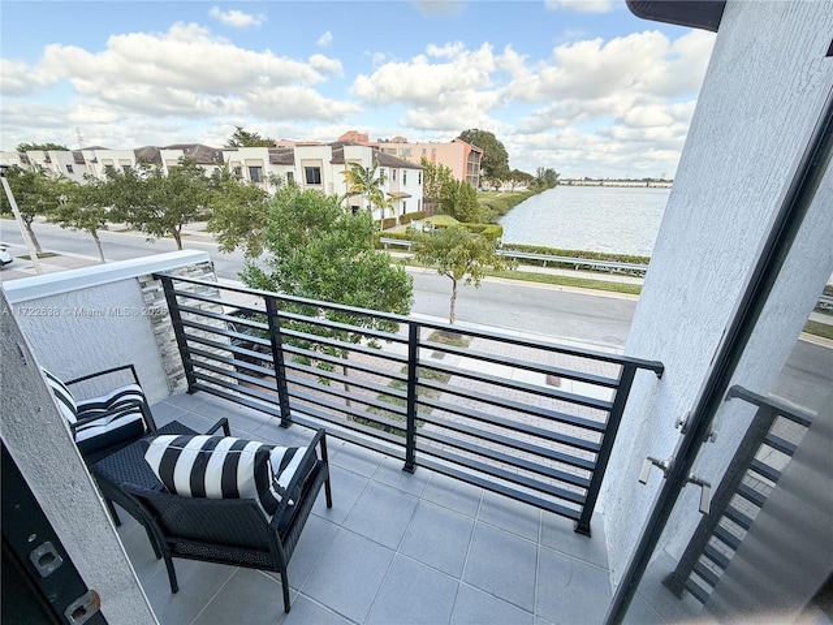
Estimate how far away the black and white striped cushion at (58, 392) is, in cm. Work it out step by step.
Endpoints: (43, 367), (72, 424)
Actual size ≈ 31.6 cm
Apparent size = √((72 − 43)² + (424 − 367)²) = 64 px
Focal length ≈ 350 px
Depth = focal length × actual size / apparent size = 350 × 31.6 / 64 = 172.8 cm
